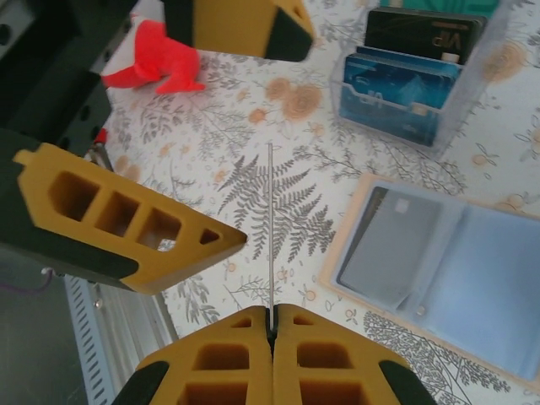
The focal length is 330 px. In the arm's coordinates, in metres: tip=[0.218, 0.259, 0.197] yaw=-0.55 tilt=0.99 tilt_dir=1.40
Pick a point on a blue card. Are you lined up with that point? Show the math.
Blue card: at (396, 93)
Where the gripper would land, going straight down: (396, 339)
Error right in the image ≈ 0.036 m
Error up in the image ≈ 0.180 m
Image right, in the arm's axes = (cos(yaw), sin(yaw)) = (cos(-0.55), sin(-0.55)) = (0.853, -0.523)
Image up, in the arm's axes = (-sin(yaw), cos(yaw)) = (0.523, 0.853)
Move = error right × image right + error up × image up = 0.036 × (0.853, -0.523) + 0.180 × (0.523, 0.853) = (0.125, 0.135) m
Target = tip + move = (0.218, 0.259) + (0.125, 0.135) = (0.343, 0.394) m
Length of the move = √(0.125² + 0.135²) = 0.184 m
Lined up (within 0.02 m)? 0.184 ≥ 0.02, so no
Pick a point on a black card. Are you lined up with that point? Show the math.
Black card: at (422, 38)
Where the gripper would land, going straight down: (396, 339)
Error right in the image ≈ 0.063 m
Error up in the image ≈ 0.209 m
Image right, in the arm's axes = (cos(yaw), sin(yaw)) = (cos(-0.55), sin(-0.55)) = (0.853, -0.523)
Image up, in the arm's axes = (-sin(yaw), cos(yaw)) = (0.523, 0.853)
Move = error right × image right + error up × image up = 0.063 × (0.853, -0.523) + 0.209 × (0.523, 0.853) = (0.163, 0.145) m
Target = tip + move = (0.218, 0.259) + (0.163, 0.145) = (0.381, 0.404) m
Length of the move = √(0.163² + 0.145²) = 0.218 m
Lined up (within 0.02 m)? 0.218 ≥ 0.02, so no
